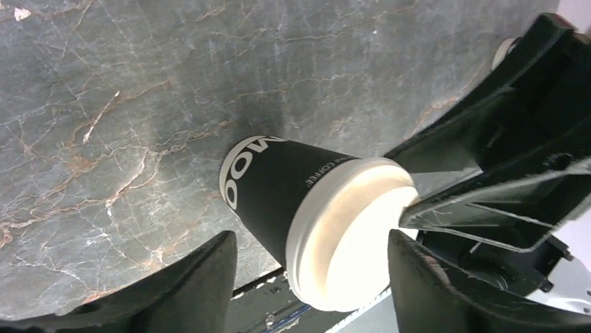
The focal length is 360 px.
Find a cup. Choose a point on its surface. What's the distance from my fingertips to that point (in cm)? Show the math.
Where the fingertips would meet: at (310, 239), depth ≈ 14.9 cm
Cup: at (317, 199), depth ≈ 17.1 cm
Forward = object depth − fingertip depth = 17.1 − 14.9 = 2.2 cm
Right of the fingertips ≈ 0.3 cm
Down from the fingertips ≈ -1.6 cm
Total distance = √(forward² + right² + down²) = √(2.2² + 0.3² + (-1.6)²) = 2.7 cm
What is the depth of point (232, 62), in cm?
22.9
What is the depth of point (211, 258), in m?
0.113
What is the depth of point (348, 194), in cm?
16.9
